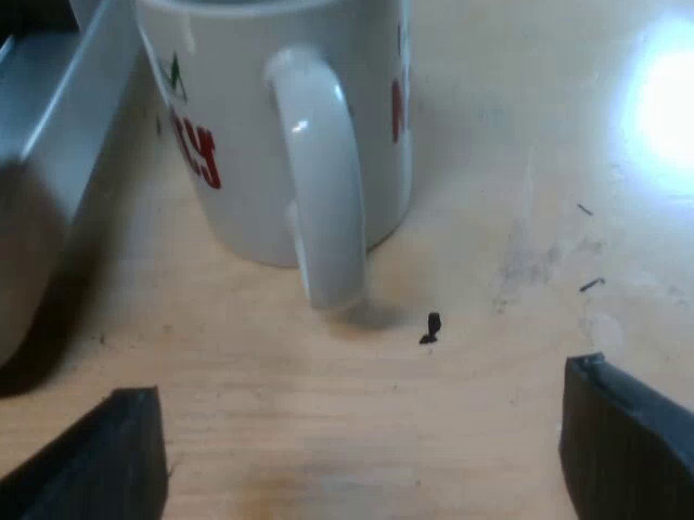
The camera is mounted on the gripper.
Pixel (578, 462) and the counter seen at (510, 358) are 3.9 inches apart.
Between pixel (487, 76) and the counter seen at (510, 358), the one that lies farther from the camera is pixel (487, 76).
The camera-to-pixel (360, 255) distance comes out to 7.0 inches.
